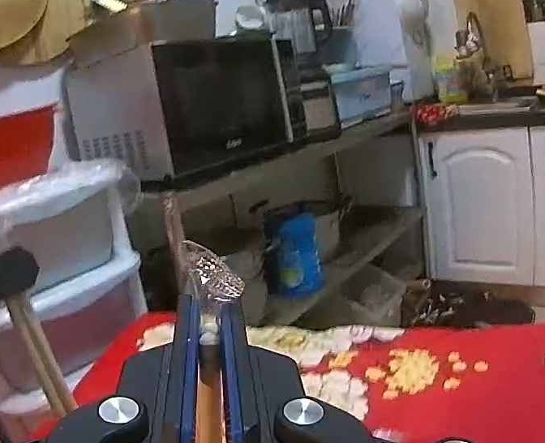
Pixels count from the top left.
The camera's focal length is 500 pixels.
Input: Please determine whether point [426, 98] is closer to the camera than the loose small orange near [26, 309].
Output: I don't see a loose small orange.
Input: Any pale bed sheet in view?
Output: No.
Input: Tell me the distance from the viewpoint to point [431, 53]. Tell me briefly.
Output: About 2.15 meters.
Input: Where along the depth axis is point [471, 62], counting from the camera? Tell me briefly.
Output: Around 1.87 meters.
